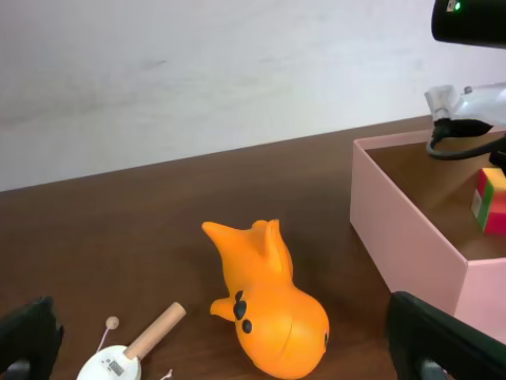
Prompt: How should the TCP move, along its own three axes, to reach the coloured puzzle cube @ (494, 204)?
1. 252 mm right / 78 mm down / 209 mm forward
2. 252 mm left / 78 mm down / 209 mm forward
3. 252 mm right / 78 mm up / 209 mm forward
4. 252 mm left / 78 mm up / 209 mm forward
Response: 1

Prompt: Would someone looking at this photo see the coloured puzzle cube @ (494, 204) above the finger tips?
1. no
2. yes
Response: 2

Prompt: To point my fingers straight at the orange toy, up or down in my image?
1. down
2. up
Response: 1

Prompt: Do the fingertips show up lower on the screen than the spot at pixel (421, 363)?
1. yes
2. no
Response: 2

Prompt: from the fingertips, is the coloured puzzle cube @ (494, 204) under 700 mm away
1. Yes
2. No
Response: 1

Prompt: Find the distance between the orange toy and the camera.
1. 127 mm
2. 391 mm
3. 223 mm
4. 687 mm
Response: 3

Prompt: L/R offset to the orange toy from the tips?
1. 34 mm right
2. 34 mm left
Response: 1

